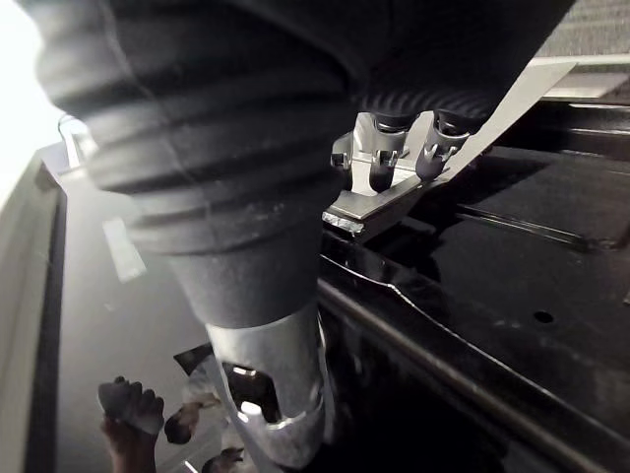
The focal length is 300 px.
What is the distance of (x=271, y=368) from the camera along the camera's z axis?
0.07 metres

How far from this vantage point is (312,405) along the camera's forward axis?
7.5 centimetres

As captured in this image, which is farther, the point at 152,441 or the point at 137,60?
the point at 152,441

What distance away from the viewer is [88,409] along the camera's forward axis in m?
0.16

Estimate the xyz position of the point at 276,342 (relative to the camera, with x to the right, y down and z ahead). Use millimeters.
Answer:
(-7, 20, 65)

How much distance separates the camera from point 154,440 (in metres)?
0.16

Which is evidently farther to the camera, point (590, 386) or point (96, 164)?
point (590, 386)

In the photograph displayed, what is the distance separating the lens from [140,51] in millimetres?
34

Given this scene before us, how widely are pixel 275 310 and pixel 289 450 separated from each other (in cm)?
4.3

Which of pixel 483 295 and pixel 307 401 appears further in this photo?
pixel 483 295

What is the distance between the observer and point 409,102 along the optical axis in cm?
7.0

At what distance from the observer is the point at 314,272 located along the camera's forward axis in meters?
0.06

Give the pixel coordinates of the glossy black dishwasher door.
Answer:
(138, 297)

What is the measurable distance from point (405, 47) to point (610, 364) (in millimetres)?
119

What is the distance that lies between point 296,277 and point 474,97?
0.06 m

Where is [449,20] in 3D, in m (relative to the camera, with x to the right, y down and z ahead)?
(0.022, -0.036, 0.047)

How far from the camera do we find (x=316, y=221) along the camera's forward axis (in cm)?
5.9
